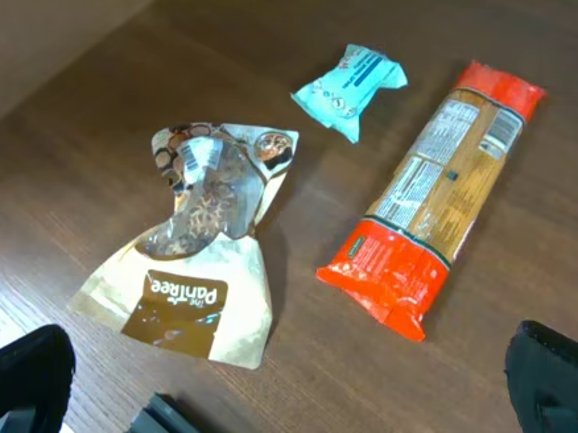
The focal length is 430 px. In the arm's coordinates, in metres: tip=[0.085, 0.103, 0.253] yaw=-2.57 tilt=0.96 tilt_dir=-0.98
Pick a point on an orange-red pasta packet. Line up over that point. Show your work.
Orange-red pasta packet: at (389, 266)
Going straight down, the gripper lands at: (308, 408)
Error right in the image ≈ 0.065 m
Error up in the image ≈ 0.103 m
Image right, in the arm's axes = (cos(yaw), sin(yaw)) = (cos(-2.57), sin(-2.57)) = (-0.841, -0.541)
Image up, in the arm's axes = (-sin(yaw), cos(yaw)) = (0.541, -0.841)
Move = error right × image right + error up × image up = 0.065 × (-0.841, -0.541) + 0.103 × (0.541, -0.841) = (0.001, -0.122) m
Goal = tip + move = (0.085, 0.103) + (0.001, -0.122) = (0.086, -0.019) m
Distance to move = √(0.001² + (-0.122)²) = 0.122 m
Lined up to begin with (within 0.02 m)? 0.122 ≥ 0.02, so no
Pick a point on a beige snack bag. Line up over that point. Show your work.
Beige snack bag: at (176, 292)
Going straight down, the gripper lands at: (308, 408)
Error right in the image ≈ -0.108 m
Error up in the image ≈ 0.082 m
Image right, in the arm's axes = (cos(yaw), sin(yaw)) = (cos(-2.57), sin(-2.57)) = (-0.841, -0.541)
Image up, in the arm's axes = (-sin(yaw), cos(yaw)) = (0.541, -0.841)
Move = error right × image right + error up × image up = -0.108 × (-0.841, -0.541) + 0.082 × (0.541, -0.841) = (0.135, -0.011) m
Goal = tip + move = (0.085, 0.103) + (0.135, -0.011) = (0.220, 0.092) m
Distance to move = √(0.135² + (-0.011)²) = 0.135 m
Lined up to begin with (within 0.02 m)? 0.135 ≥ 0.02, so no
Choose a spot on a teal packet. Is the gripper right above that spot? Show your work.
Teal packet: at (334, 98)
Going straight down, the gripper lands at: (308, 408)
Error right in the image ≈ 0.024 m
Error up in the image ≈ 0.274 m
Image right, in the arm's axes = (cos(yaw), sin(yaw)) = (cos(-2.57), sin(-2.57)) = (-0.841, -0.541)
Image up, in the arm's axes = (-sin(yaw), cos(yaw)) = (0.541, -0.841)
Move = error right × image right + error up × image up = 0.024 × (-0.841, -0.541) + 0.274 × (0.541, -0.841) = (0.128, -0.243) m
Goal = tip + move = (0.085, 0.103) + (0.128, -0.243) = (0.213, -0.140) m
Distance to move = √(0.128² + (-0.243)²) = 0.275 m
Lined up (within 0.02 m)? 0.275 ≥ 0.02, so no
